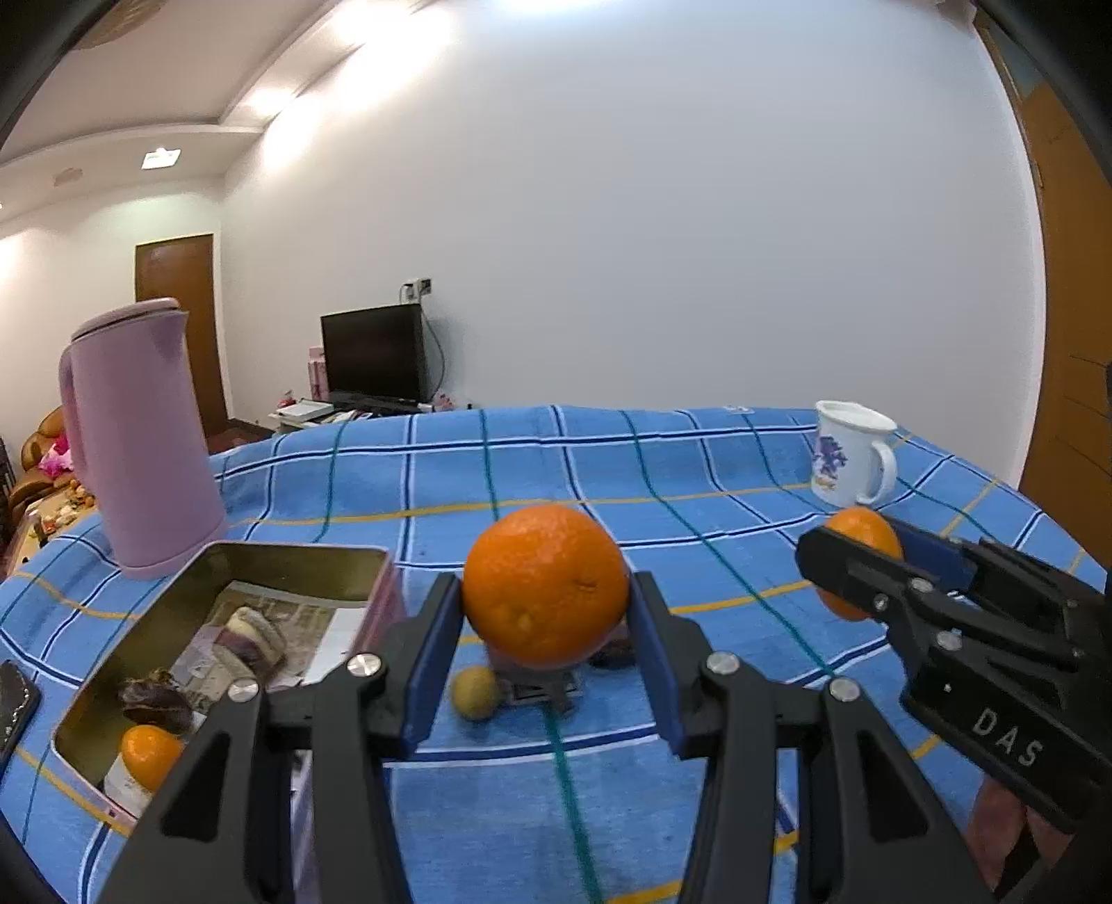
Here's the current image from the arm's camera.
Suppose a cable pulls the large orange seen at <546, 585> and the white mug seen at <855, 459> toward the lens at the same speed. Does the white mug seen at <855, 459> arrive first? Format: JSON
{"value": "no"}
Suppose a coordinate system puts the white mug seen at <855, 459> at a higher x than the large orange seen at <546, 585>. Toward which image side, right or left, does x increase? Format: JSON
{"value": "right"}
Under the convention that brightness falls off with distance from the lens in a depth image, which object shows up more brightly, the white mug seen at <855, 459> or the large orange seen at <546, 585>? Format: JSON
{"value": "the large orange"}
